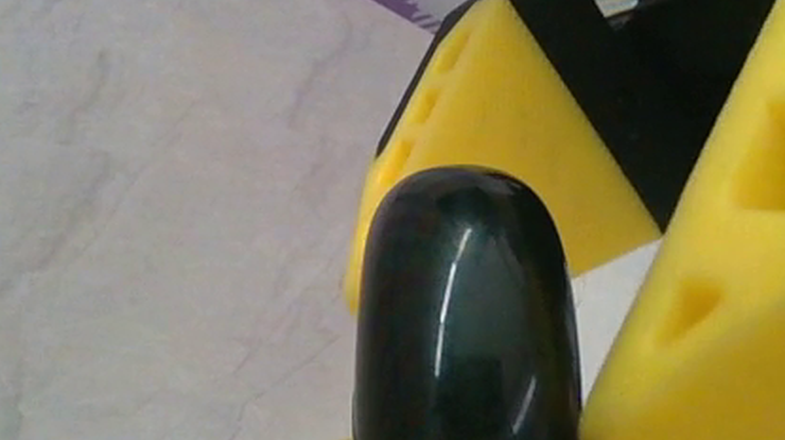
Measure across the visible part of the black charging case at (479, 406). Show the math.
True size: about 2.0 cm
Edges: (352, 401), (579, 410)
Apparent size = sqrt((579 - 352)^2 + (410 - 401)^2) = 227 px
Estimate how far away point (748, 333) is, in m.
0.050
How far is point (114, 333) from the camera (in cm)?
34.0
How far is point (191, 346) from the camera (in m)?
0.351
